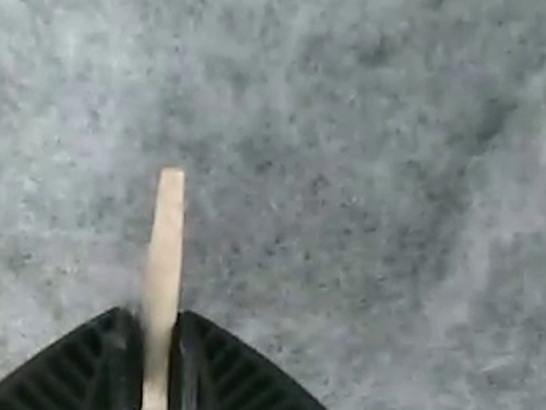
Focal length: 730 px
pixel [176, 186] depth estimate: 122 mm
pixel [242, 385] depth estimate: 107 mm
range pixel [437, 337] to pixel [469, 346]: 6 mm
